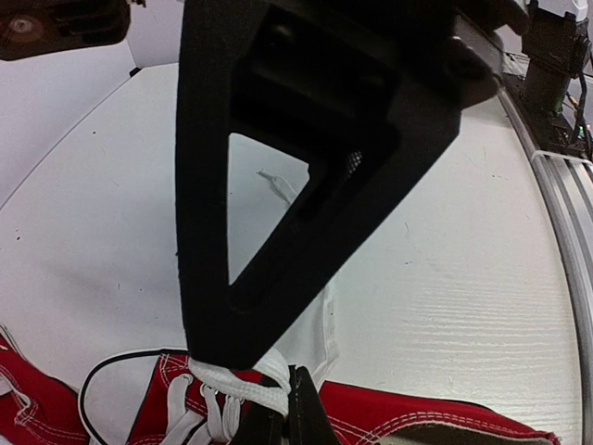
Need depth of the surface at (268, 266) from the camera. 0.073 meters
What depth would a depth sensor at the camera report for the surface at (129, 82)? 0.570 meters
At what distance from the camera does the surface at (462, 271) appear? 0.213 meters
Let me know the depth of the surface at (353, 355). 0.185 meters
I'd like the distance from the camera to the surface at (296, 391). 0.076 meters
